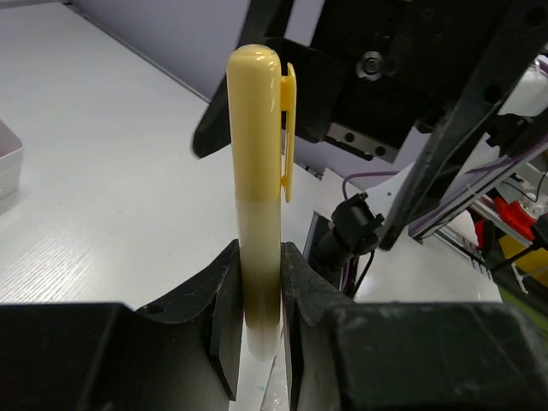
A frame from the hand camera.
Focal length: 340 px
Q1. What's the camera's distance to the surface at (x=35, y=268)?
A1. 36.7 centimeters

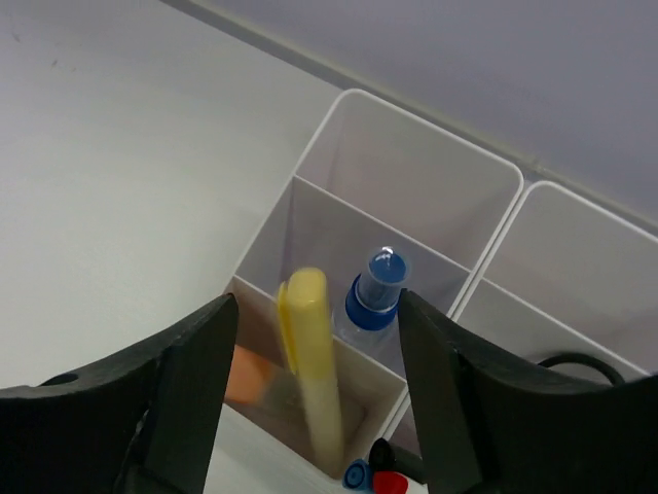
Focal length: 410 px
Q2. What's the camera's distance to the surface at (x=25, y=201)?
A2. 29.8 centimeters

